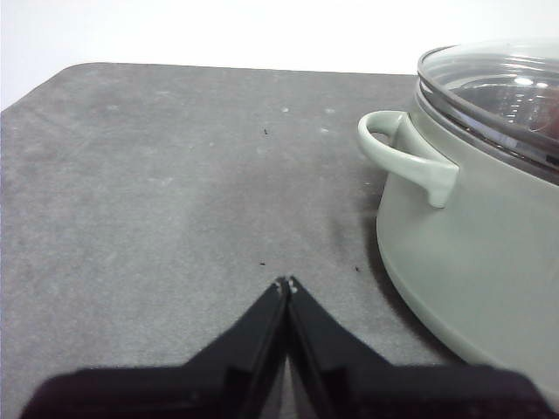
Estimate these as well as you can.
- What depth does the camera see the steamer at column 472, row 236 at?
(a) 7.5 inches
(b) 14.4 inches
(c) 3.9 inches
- (a) 7.5 inches
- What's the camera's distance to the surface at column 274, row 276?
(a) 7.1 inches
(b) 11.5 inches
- (b) 11.5 inches
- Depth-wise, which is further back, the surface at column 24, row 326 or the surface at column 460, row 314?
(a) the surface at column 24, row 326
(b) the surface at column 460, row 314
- (a) the surface at column 24, row 326
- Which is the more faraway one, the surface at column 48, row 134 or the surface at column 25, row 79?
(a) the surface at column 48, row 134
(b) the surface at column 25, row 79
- (b) the surface at column 25, row 79
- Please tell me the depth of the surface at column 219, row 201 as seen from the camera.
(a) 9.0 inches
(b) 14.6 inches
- (b) 14.6 inches
